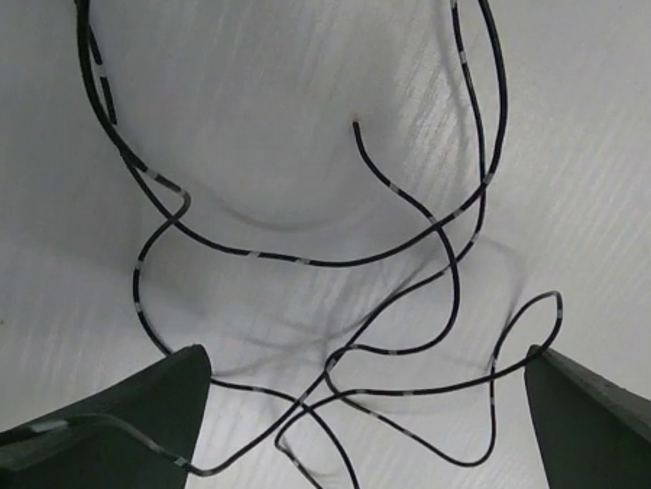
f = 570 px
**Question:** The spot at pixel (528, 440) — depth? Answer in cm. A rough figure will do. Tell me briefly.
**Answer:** Somewhere near 20 cm.

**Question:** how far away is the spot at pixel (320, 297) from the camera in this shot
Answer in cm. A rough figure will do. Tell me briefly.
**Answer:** Estimated at 16 cm.

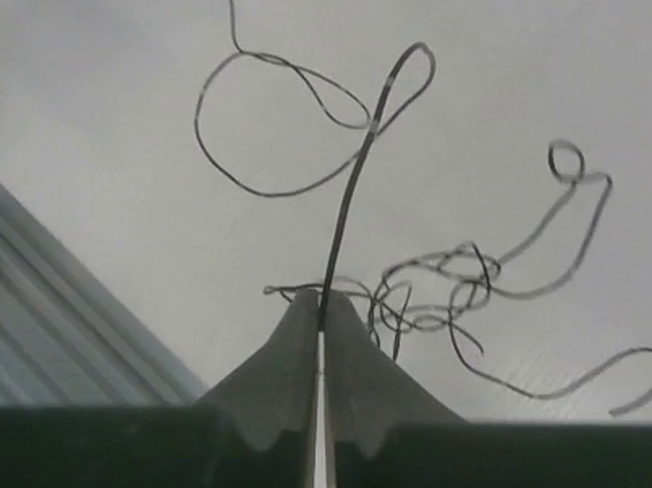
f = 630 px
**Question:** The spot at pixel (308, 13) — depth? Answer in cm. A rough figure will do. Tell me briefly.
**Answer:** Somewhere near 48 cm.

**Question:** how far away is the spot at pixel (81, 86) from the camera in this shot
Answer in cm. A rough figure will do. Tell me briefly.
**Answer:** Estimated at 52 cm.

